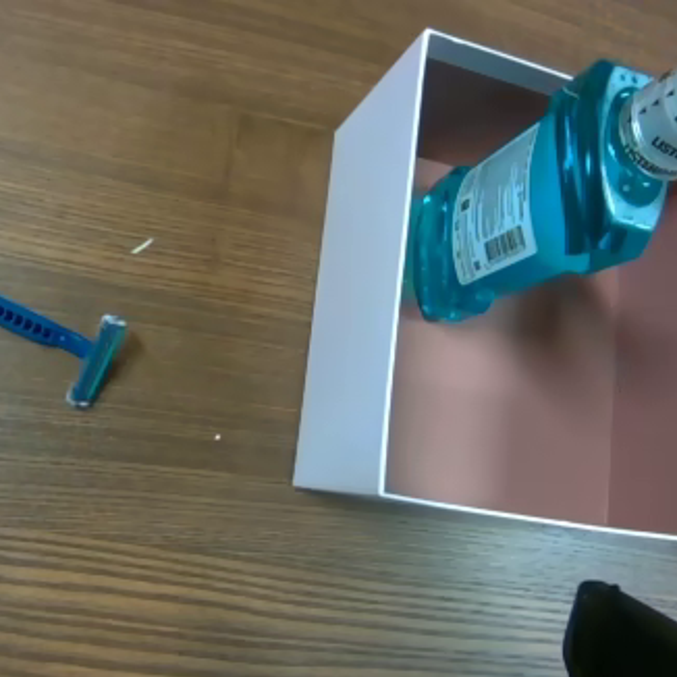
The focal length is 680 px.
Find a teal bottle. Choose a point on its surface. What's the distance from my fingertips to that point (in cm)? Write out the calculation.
Where the fingertips would meet: at (237, 613), depth ≈ 9.5 cm
Teal bottle: at (532, 217), depth ≈ 26.3 cm
Forward = object depth − fingertip depth = 26.3 − 9.5 = 16.8 cm
Right of the fingertips ≈ 11.4 cm
Down from the fingertips ≈ -9.6 cm
Total distance = √(forward² + right² + down²) = √(16.8² + 11.4² + (-9.6)²) = 22.5 cm
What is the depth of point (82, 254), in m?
0.316
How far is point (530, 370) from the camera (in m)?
0.371
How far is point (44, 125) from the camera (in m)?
0.319
